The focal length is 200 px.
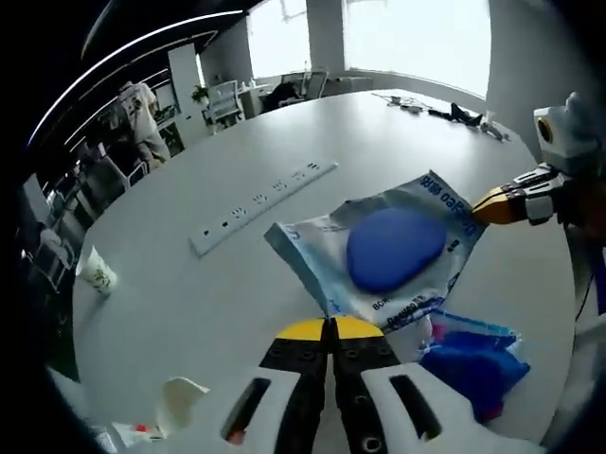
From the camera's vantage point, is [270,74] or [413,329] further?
[270,74]

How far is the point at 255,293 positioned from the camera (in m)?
0.205

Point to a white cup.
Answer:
[180, 402]

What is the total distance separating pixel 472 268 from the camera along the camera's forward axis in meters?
0.203

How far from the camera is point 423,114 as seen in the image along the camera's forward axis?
2.287 ft

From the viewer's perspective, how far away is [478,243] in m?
0.227

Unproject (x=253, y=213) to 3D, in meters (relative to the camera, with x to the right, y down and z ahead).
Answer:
(-0.107, -0.032, 0.294)

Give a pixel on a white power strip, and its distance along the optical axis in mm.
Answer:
[260, 203], 307 mm

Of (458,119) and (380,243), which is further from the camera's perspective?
(458,119)

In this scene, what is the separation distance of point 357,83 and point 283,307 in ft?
7.544

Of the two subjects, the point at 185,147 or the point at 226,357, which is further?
the point at 185,147

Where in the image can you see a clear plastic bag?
(312, 251)

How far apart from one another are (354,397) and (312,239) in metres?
0.125

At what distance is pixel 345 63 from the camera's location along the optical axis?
187.6 cm

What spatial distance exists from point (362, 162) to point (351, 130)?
7.79 inches

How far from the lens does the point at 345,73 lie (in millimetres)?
1973

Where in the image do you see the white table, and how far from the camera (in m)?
(237, 293), 0.205 m

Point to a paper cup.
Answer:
(98,274)

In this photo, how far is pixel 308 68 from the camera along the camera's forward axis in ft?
7.420

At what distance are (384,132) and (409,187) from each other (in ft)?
1.263

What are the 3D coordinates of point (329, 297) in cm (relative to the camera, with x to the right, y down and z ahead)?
(0.5, 4.3, 13.2)

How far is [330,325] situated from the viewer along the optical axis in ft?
0.350
